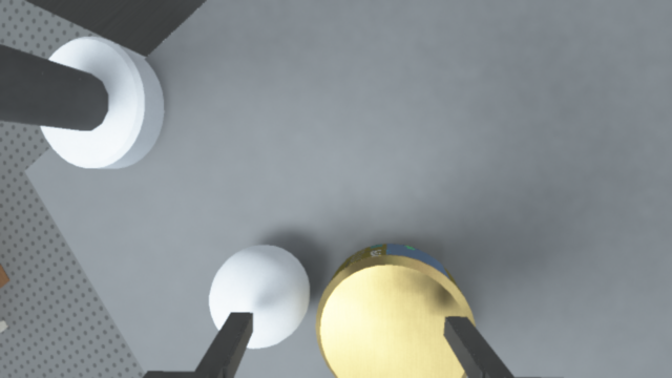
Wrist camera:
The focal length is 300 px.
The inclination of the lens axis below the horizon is 79°.
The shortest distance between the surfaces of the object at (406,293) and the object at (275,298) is 0.7 centimetres.
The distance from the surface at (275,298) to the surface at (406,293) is 6.7 centimetres.
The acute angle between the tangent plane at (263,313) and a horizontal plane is 26°.
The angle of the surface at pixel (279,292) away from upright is 41°.
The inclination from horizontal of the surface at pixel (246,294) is 23°.
